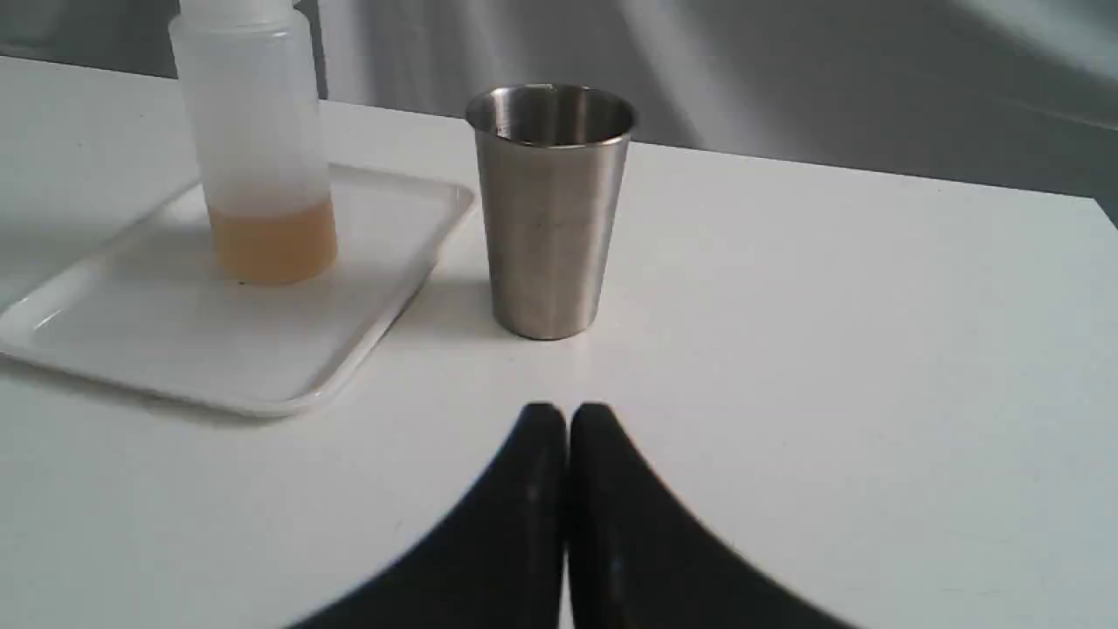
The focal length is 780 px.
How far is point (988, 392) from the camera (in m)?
0.450
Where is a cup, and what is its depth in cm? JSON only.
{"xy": [548, 210], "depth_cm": 41.1}
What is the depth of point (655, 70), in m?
1.290
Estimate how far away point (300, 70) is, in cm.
42.9
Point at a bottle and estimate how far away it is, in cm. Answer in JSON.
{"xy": [262, 156], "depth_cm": 43.5}
